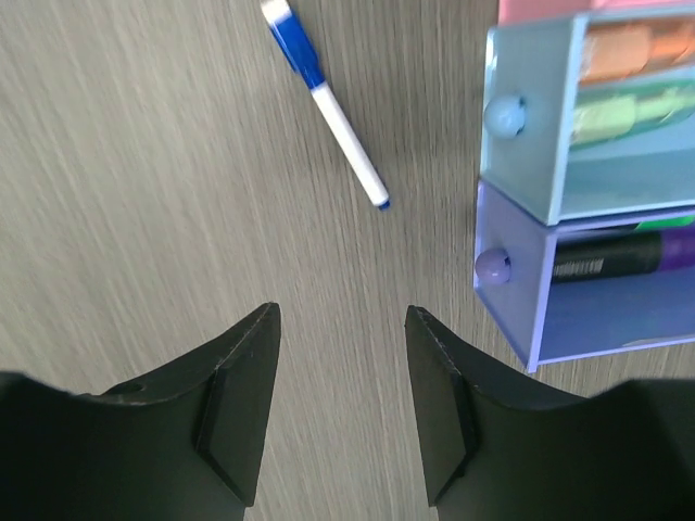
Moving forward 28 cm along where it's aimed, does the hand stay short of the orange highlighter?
nope
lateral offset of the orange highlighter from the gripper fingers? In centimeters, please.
Probably 13.1 cm to the right.
